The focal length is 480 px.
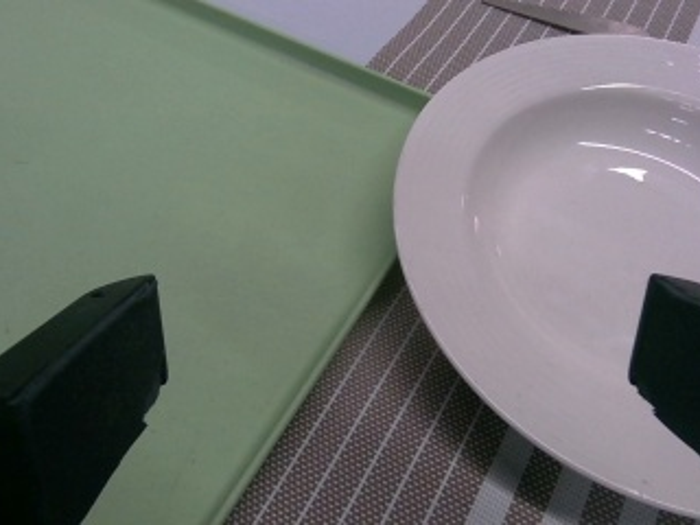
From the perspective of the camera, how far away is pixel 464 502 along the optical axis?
0.554 feet

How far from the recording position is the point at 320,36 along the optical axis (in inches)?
11.41

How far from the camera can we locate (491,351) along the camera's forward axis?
0.550 ft

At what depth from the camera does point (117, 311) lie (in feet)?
0.247

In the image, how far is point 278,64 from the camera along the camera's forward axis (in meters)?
0.275

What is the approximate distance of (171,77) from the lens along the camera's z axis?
271mm

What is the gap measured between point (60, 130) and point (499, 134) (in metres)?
0.227

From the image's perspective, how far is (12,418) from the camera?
55 mm

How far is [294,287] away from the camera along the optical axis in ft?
0.684

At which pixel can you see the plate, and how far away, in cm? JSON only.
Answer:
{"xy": [613, 230], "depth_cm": 21.4}

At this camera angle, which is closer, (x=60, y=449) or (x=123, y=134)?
(x=60, y=449)

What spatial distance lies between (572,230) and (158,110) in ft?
0.725

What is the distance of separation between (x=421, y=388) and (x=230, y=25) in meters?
0.237

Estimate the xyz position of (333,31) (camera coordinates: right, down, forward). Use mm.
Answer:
(-10, -142, 291)

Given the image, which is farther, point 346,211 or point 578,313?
point 346,211

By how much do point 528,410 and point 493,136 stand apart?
0.121m

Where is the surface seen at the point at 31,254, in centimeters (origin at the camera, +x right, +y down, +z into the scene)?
(-14.6, -0.4, 21.8)

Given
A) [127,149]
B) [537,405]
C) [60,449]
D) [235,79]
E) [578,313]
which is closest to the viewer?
[60,449]
